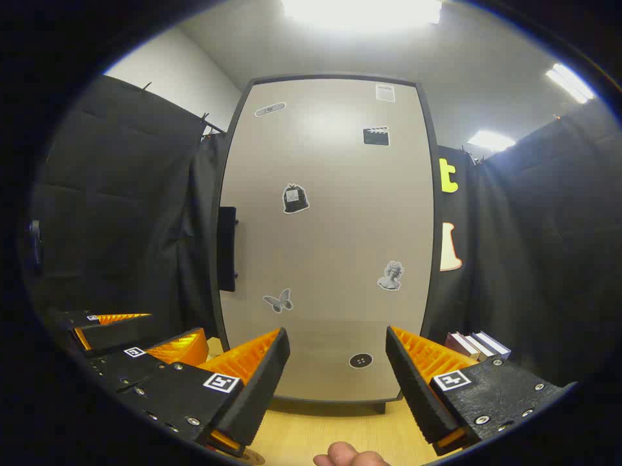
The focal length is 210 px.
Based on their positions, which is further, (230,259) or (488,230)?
(488,230)

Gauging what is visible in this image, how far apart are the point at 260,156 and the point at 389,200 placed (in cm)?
24.1

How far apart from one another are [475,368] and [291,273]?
29.7 centimetres

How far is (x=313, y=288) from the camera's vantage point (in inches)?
12.71

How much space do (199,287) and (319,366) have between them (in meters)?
0.96

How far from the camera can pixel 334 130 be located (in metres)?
0.32

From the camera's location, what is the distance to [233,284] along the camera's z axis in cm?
31.2

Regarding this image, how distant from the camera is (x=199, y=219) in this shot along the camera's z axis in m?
1.07

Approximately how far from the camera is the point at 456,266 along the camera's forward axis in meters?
0.90

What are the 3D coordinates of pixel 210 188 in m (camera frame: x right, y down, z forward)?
(-0.607, -0.303, 1.110)

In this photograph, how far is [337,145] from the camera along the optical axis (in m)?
0.32

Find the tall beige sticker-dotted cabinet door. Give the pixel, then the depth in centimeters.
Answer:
[328, 246], 32.0 centimeters

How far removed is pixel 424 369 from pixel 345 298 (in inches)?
9.55

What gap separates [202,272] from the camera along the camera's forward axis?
1039 millimetres

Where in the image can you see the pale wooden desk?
(309, 433)

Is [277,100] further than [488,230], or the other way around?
[488,230]

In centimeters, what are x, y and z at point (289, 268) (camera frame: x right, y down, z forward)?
(-3.6, 6.5, 33.0)

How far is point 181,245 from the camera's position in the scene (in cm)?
102.2

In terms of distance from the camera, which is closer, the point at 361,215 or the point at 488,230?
the point at 361,215
